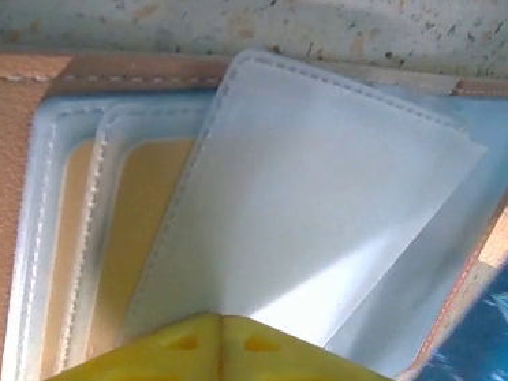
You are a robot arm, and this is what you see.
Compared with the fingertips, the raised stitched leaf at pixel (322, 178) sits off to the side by 0.019 metres right.
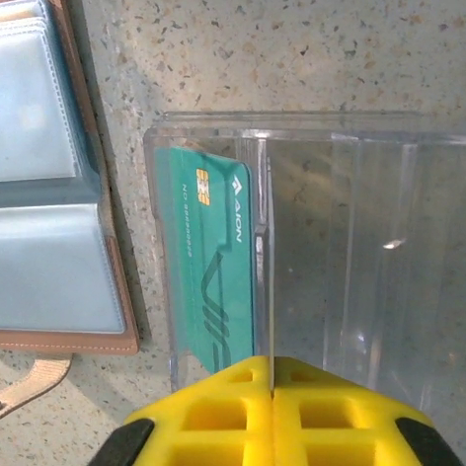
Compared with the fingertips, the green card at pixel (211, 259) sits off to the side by 0.019 metres left.
